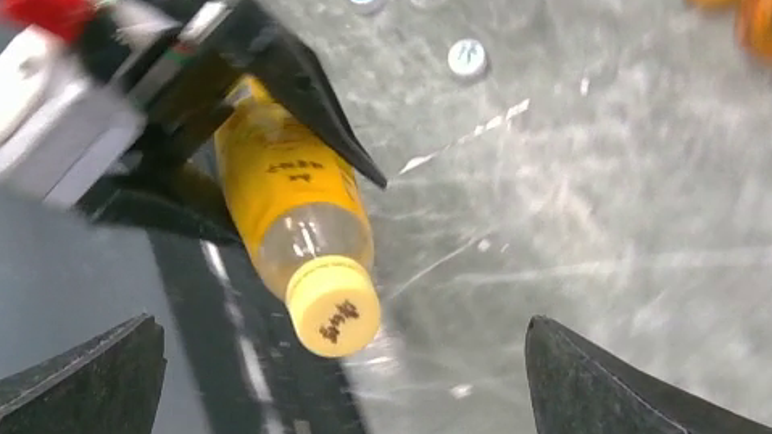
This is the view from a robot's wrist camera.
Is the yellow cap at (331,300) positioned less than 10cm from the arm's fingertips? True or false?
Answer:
true
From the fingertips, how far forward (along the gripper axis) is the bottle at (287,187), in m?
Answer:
0.098m
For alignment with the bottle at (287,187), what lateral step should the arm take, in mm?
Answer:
27mm left
